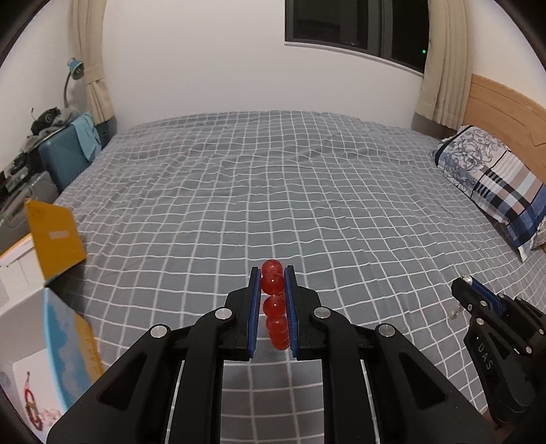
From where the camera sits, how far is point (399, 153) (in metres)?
0.756

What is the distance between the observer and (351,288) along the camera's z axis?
314 millimetres

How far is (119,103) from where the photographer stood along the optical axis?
781 mm

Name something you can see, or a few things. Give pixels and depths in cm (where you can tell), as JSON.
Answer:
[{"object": "wooden headboard", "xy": [505, 106]}, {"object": "teal suitcase", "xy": [65, 154]}, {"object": "grey checked bed", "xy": [273, 191], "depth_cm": 54.0}, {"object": "patterned pillow", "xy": [495, 181]}, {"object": "yellow lid", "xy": [51, 239]}, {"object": "red bead bracelet", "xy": [274, 302]}]

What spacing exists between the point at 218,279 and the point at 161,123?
923 millimetres

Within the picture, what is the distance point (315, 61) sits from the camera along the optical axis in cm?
75.8

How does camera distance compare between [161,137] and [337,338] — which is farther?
[161,137]

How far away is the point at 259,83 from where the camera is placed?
2.723 feet

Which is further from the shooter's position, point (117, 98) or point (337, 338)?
point (117, 98)

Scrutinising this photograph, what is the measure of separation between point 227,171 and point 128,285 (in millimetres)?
435

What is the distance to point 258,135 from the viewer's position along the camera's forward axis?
781 mm

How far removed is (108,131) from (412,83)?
5.754ft

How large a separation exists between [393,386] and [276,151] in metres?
0.743

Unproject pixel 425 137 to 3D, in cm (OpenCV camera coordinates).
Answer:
(84.6, -48.0, 85.6)

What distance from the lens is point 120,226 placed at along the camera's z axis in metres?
0.419

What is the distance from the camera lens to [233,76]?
797 mm

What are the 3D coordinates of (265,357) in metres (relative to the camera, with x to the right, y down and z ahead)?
(-0.008, 0.169, 0.230)

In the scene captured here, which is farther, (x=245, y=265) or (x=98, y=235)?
(x=98, y=235)
